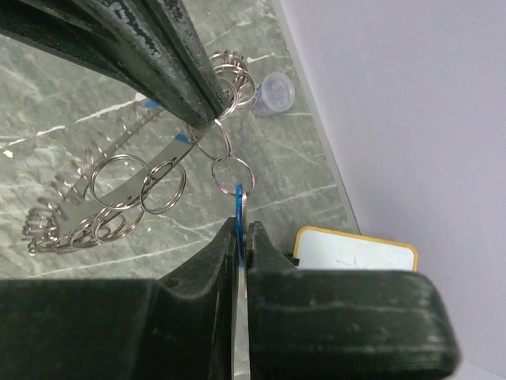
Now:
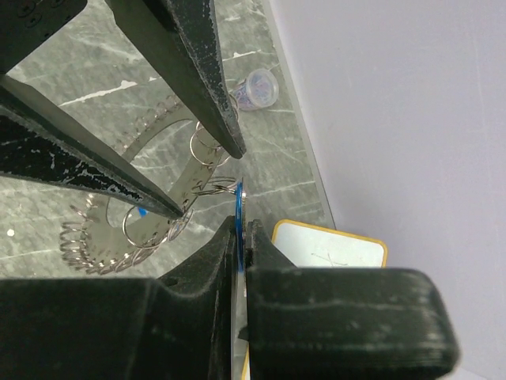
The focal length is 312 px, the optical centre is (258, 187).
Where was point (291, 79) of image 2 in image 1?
[306, 81]
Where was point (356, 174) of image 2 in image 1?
[380, 175]
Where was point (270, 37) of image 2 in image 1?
[283, 40]
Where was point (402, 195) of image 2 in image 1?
[431, 195]
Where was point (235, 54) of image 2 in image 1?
[248, 59]
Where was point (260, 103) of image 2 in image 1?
[276, 107]
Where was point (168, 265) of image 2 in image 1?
hidden
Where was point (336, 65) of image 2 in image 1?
[353, 63]
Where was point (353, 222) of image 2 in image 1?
[379, 225]
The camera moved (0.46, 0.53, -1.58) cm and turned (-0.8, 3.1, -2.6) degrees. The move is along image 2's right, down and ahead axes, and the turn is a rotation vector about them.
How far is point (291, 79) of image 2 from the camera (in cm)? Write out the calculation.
Same point in image 1: (306, 81)
Lens distortion: small
Corrected for the turn = (306, 81) rotated by (0.8, -3.1, 2.6) degrees = (294, 79)
Shift in x = 294 - 291 = 3 px, too small to triangulate
Depth by eye ~ 60.7 cm
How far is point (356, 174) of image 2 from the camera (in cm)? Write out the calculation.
Same point in image 1: (380, 175)
Lens distortion: small
Corrected for the turn = (380, 175) rotated by (0.8, -3.1, 2.6) degrees = (361, 176)
Shift in x = 361 - 356 = 5 px, too small to triangulate
Depth by eye ~ 60.9 cm
